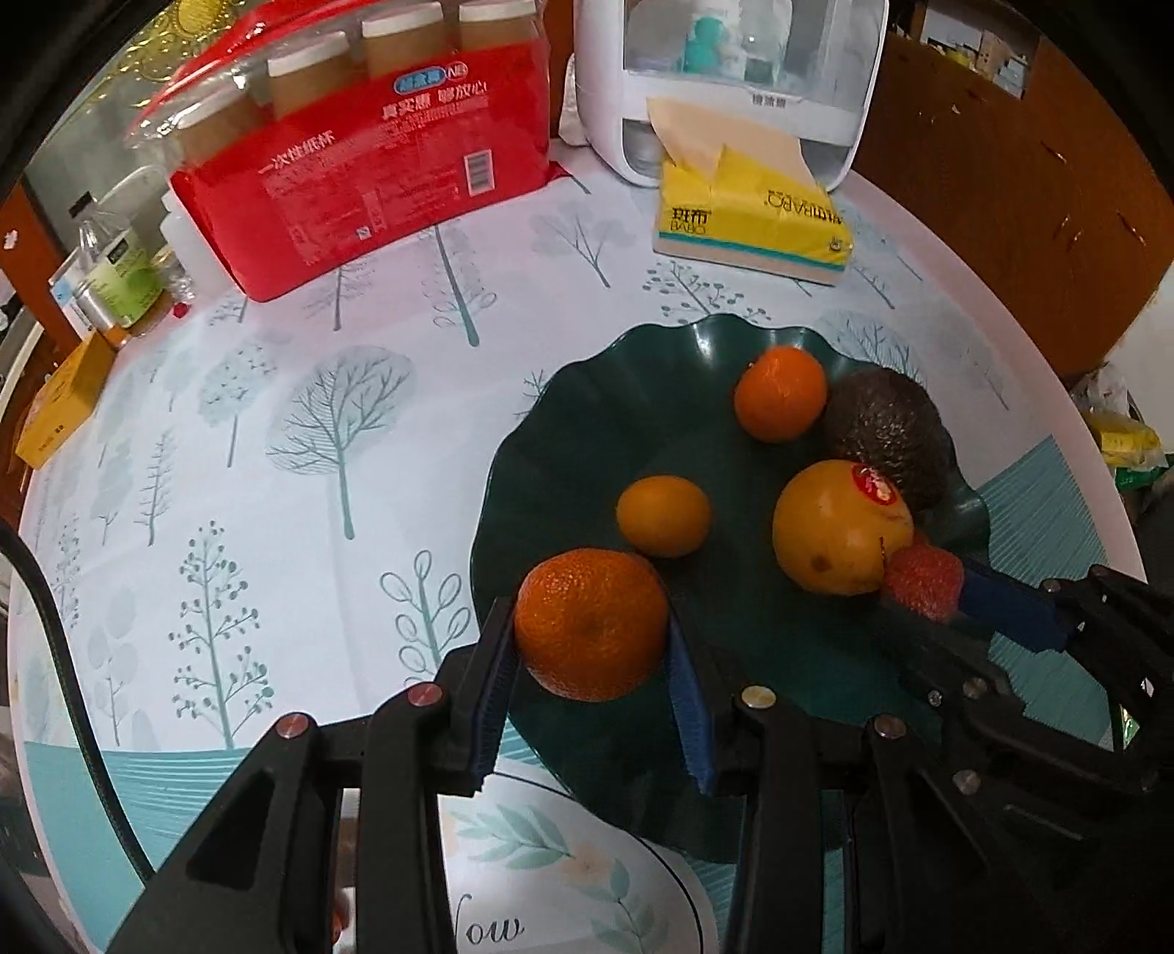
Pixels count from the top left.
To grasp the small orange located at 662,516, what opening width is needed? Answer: approx. 3.5 centimeters
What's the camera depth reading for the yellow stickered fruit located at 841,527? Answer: approx. 13.2 centimeters
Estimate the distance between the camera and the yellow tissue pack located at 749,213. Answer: approx. 23.0 centimeters
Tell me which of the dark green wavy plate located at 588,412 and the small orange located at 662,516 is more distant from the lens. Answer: the dark green wavy plate
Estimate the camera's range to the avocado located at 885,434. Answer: approx. 14.9 centimeters
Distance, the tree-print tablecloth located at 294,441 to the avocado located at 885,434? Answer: approx. 28.9 centimeters
